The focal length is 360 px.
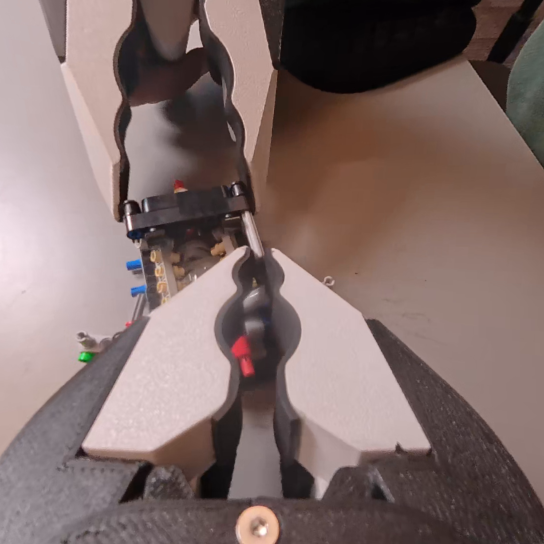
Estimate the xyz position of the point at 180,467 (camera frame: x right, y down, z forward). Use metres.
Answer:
(-0.017, 0.037, 0.064)

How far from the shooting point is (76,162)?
0.220m

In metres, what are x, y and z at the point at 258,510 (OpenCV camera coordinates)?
(-0.002, 0.035, 0.051)

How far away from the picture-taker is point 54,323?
17.1 cm

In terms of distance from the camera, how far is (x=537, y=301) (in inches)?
8.21

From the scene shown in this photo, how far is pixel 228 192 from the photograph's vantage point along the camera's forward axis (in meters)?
0.160

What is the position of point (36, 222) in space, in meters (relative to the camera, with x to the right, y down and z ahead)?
(-0.133, -0.027, 0.197)

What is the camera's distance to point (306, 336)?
3.53 inches

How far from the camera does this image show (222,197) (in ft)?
0.516

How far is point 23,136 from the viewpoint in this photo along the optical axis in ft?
0.741

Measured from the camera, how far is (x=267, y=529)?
0.165 feet

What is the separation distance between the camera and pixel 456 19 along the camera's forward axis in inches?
12.29
